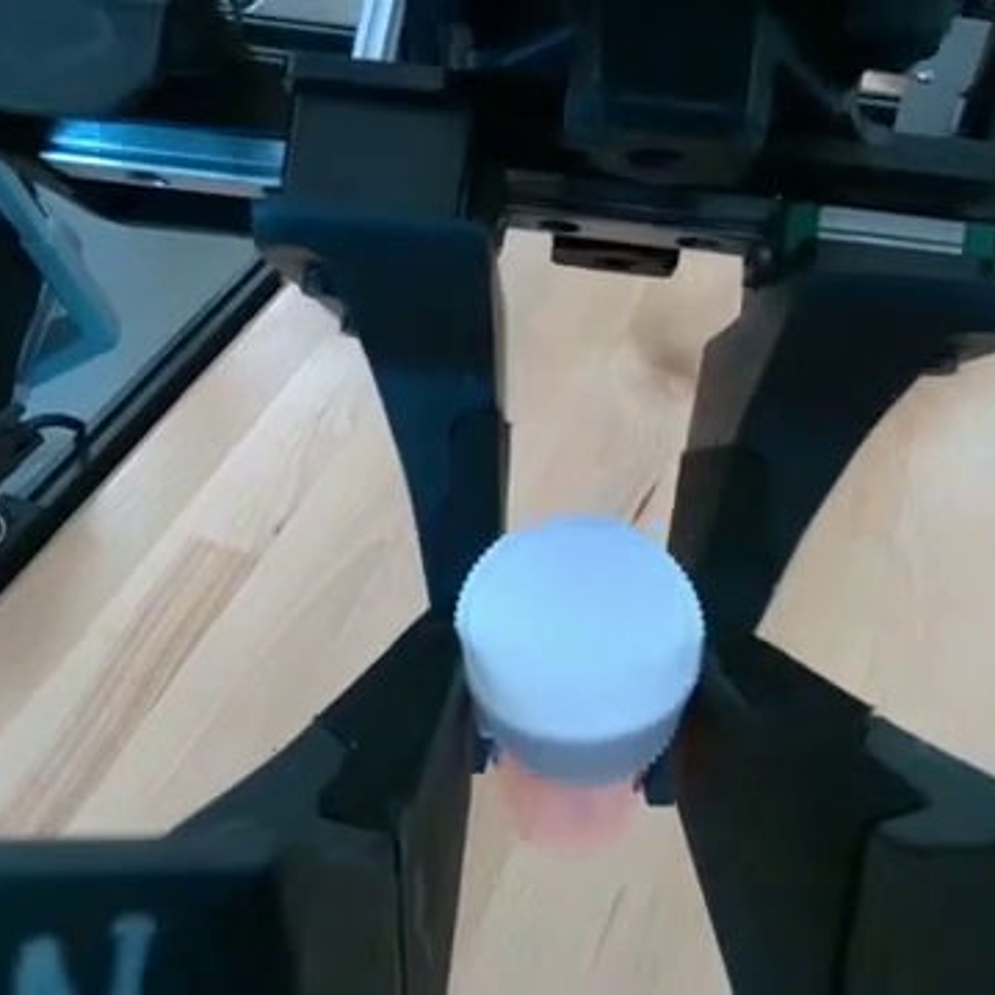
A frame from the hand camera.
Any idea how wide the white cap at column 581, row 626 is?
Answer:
Approximately 2.4 cm
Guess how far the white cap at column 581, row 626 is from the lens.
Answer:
Approximately 9.0 cm
